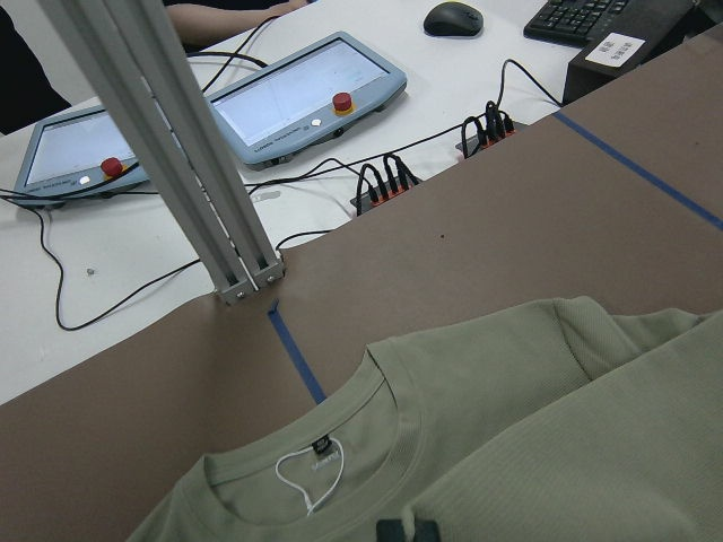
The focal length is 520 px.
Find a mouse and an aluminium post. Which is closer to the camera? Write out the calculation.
Mouse: pixel (452, 17), depth ≈ 92.7 cm
Aluminium post: pixel (171, 148), depth ≈ 37.8 cm
Comparison: 37.8 < 92.7
Answer: aluminium post
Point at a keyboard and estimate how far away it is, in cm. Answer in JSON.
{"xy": [588, 17], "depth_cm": 87.8}
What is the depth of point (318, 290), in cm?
51.1
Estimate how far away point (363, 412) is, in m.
0.427
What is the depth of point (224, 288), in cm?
49.3
